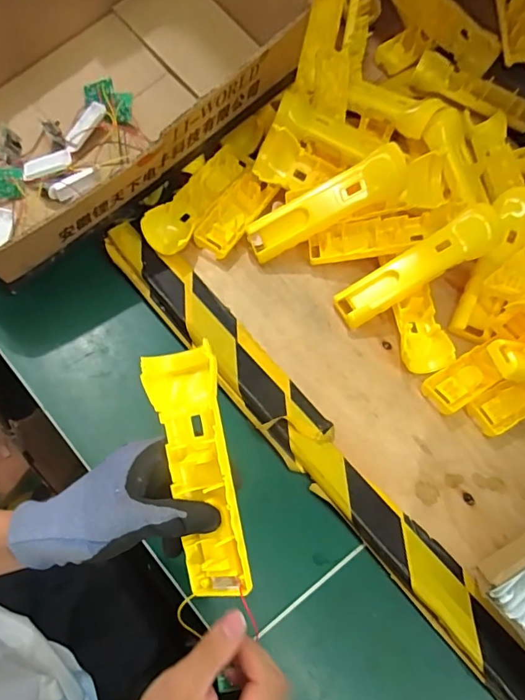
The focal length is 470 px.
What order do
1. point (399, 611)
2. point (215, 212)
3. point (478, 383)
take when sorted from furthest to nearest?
point (215, 212)
point (478, 383)
point (399, 611)

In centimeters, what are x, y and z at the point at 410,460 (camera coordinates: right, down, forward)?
(13.9, 11.6, 46.4)

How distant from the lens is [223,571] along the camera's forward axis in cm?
27.8

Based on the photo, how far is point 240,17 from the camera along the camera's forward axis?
2.188 feet

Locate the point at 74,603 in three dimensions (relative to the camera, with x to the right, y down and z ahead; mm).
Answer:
(-203, 275, 429)

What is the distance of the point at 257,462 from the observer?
1.445 feet

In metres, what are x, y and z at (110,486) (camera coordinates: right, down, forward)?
(-0.098, 0.090, 0.277)

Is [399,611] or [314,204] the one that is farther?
[314,204]

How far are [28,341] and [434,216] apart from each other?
44.6cm

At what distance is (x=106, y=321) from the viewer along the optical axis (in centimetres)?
50.4

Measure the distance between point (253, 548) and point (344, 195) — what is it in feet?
1.202

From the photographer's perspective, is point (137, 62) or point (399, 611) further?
point (137, 62)

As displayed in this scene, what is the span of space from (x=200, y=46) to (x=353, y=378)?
43.5 centimetres

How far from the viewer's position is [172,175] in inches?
22.62

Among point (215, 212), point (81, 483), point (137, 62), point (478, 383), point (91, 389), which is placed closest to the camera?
point (81, 483)

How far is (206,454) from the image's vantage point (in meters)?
0.296

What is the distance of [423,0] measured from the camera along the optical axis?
2.585 ft

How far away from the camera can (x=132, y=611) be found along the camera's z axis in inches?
17.40

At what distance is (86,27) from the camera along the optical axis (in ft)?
2.053

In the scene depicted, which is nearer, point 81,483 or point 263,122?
point 81,483

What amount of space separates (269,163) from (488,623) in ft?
1.676

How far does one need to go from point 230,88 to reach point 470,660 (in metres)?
0.580

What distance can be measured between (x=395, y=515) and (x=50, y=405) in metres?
0.350
